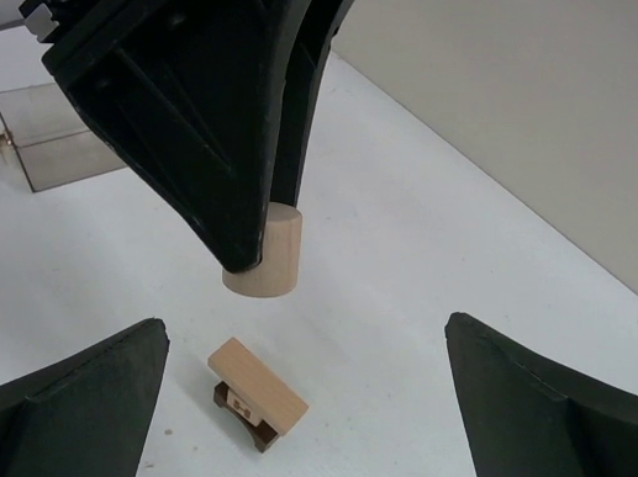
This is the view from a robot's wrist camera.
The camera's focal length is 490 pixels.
* **the pale round wooden cylinder depth value:** 18 centimetres
